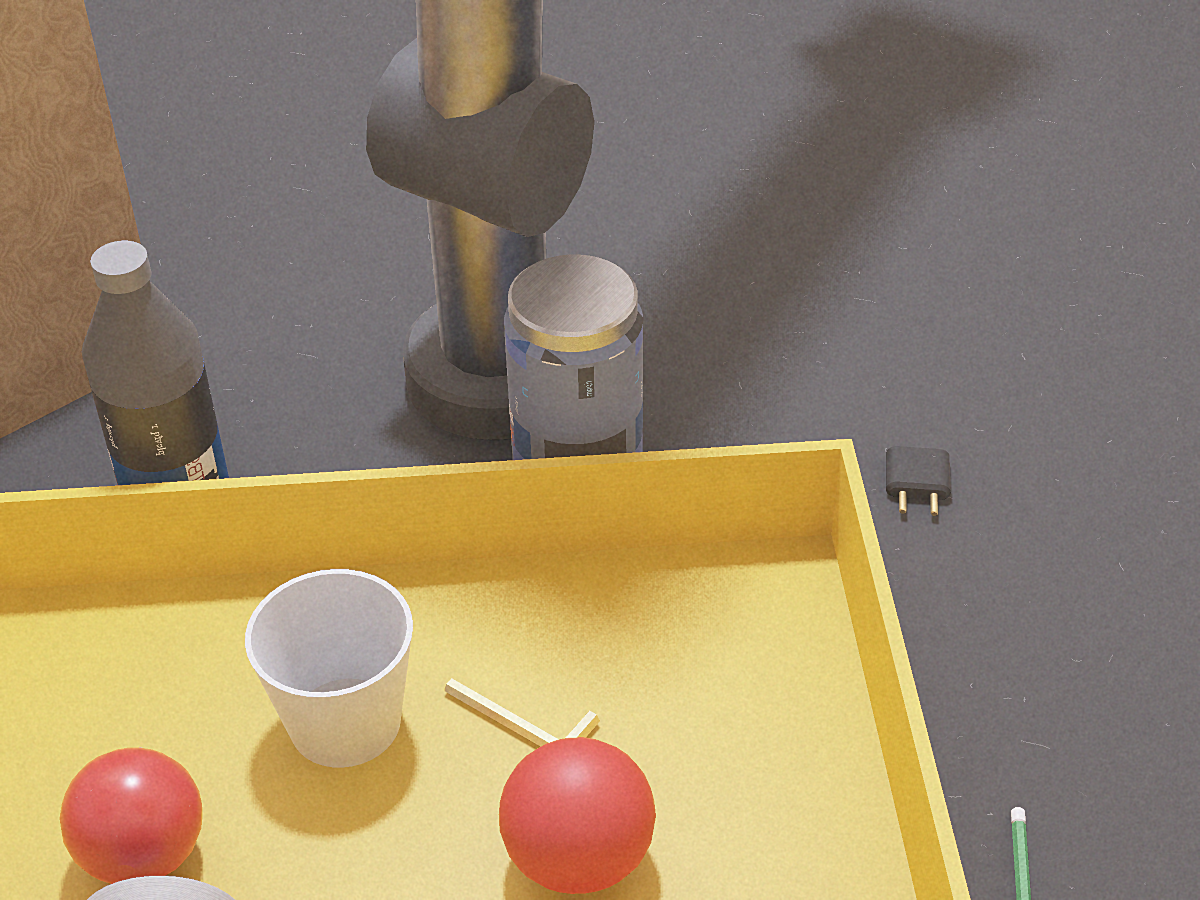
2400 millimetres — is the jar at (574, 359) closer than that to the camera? yes
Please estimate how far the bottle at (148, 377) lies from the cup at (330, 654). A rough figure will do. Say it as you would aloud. one hundred eighty-two millimetres
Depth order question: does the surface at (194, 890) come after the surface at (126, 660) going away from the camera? no
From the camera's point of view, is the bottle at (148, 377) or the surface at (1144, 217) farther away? the surface at (1144, 217)
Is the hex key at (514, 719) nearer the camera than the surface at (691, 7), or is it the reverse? the hex key at (514, 719)
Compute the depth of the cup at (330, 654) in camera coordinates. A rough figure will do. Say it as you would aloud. one thousand ten millimetres
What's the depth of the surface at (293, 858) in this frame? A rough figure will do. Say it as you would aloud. nine hundred forty-one millimetres
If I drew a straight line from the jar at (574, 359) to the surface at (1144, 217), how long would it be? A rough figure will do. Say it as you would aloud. five hundred twenty-three millimetres
